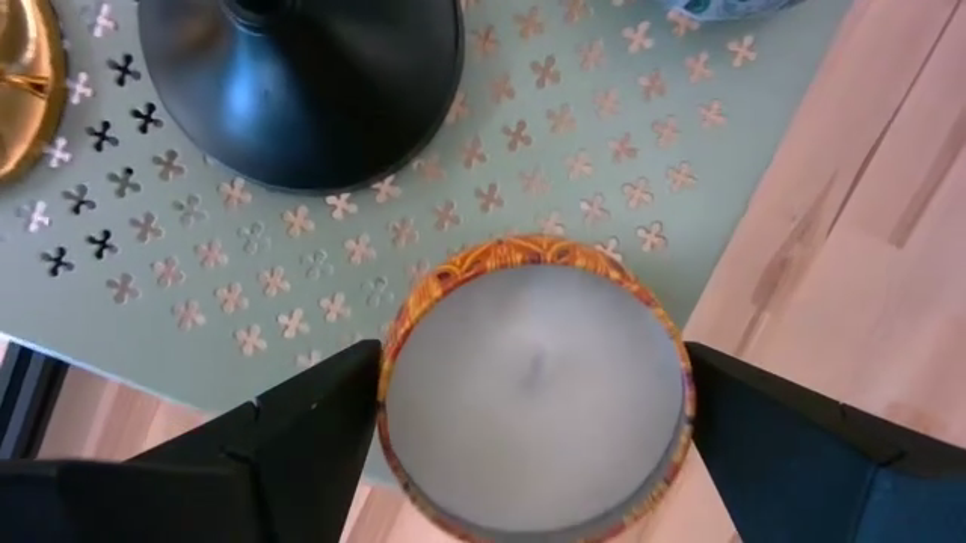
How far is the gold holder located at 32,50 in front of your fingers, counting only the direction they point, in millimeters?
19 mm

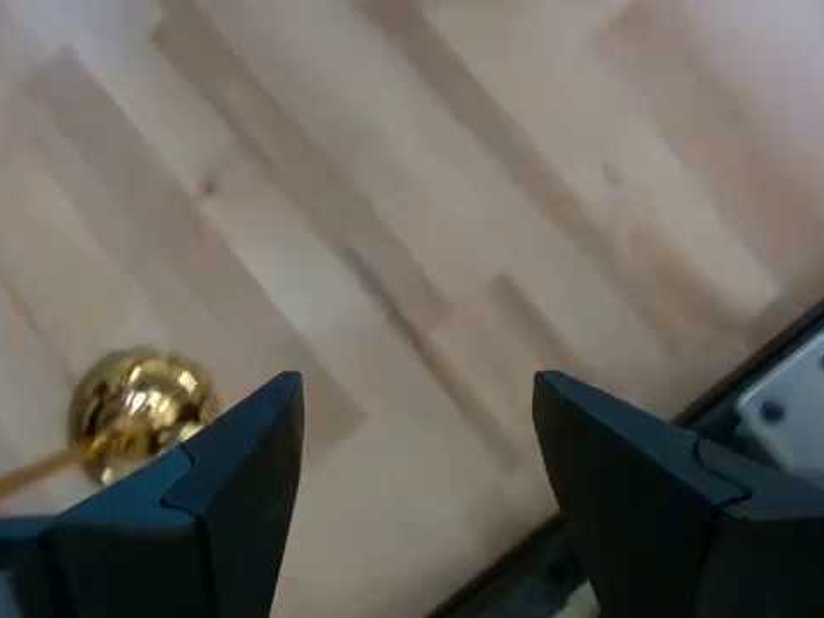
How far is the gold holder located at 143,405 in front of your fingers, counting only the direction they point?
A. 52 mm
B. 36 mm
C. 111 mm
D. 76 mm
C.

